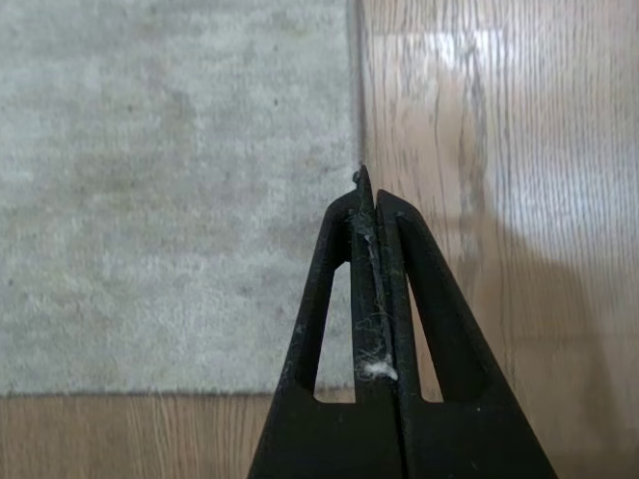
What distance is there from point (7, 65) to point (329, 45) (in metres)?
0.31

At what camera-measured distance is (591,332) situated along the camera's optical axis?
600 millimetres

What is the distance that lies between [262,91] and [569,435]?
1.450ft

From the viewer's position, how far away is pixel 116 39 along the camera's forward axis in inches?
23.18

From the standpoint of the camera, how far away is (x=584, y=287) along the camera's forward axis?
0.60 metres

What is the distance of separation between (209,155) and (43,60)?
0.18m

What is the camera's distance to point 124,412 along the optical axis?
0.61 meters

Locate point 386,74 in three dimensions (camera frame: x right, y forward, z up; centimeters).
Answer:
(6.4, 59.6, 15.6)

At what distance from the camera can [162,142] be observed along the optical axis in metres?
0.59

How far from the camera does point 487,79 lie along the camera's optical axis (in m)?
0.59

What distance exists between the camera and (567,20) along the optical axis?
592 mm

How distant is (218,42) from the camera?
1.925ft

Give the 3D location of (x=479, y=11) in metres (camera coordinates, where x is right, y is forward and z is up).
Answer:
(0.151, 0.593, 0.216)

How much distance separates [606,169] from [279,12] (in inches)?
13.51

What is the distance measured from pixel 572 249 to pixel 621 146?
10.8 centimetres

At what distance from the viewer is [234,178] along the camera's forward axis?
23.16 inches

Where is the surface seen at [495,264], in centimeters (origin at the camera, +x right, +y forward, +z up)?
(16.9, 60.0, -2.4)

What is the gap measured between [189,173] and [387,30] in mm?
232
